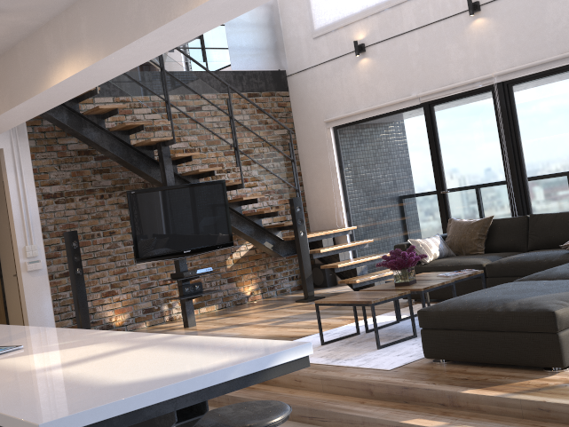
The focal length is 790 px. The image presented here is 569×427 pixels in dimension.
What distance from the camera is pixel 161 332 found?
8400mm

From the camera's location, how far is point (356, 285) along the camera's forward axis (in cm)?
889

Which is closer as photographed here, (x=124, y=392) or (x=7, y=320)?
(x=124, y=392)

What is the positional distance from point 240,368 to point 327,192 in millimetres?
8204

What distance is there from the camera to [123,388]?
2.05 m

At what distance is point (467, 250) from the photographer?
25.3 feet

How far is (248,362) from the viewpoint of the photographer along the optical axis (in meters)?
2.16

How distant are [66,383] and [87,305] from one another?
612 cm

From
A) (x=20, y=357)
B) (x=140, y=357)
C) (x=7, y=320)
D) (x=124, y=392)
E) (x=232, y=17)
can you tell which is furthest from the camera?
(x=7, y=320)

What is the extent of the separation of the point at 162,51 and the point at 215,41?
17.0 ft

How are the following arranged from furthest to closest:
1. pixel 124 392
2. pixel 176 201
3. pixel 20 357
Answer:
pixel 176 201, pixel 20 357, pixel 124 392

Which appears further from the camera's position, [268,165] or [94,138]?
[268,165]

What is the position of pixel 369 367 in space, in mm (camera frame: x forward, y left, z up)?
(5078, -548, -991)

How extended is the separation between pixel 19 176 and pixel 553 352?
5936 mm

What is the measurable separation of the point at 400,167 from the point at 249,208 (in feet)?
6.63

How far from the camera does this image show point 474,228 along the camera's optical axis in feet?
25.3

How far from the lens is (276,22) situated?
1052 cm

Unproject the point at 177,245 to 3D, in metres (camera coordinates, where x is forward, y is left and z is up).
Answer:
(8.27, 1.12, -0.33)

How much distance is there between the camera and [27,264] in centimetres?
820

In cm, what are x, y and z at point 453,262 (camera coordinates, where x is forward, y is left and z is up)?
(733, -157, -45)

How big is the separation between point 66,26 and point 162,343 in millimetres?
3317

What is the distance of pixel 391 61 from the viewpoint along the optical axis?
9137 mm

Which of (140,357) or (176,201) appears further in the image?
(176,201)
